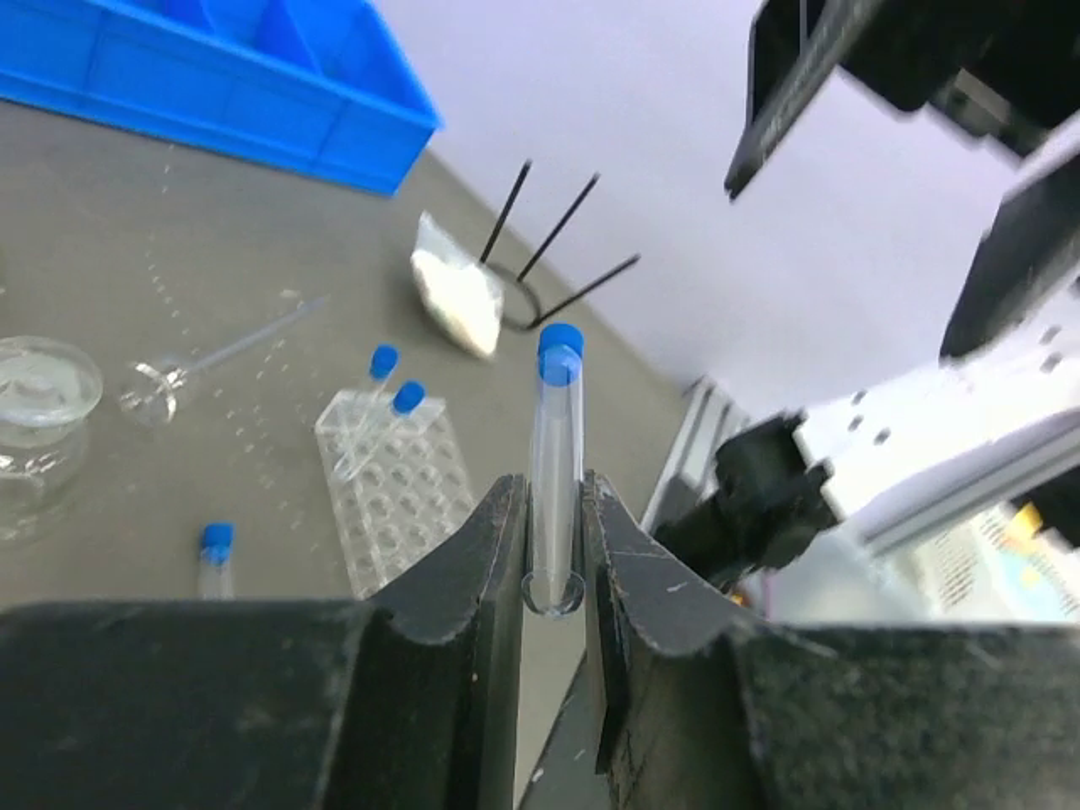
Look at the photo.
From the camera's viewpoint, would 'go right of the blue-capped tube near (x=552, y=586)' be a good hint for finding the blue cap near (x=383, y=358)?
no
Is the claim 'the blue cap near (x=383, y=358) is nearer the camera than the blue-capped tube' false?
yes
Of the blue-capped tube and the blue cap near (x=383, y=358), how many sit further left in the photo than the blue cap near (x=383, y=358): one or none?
none
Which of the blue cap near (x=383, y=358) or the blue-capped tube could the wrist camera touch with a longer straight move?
the blue cap
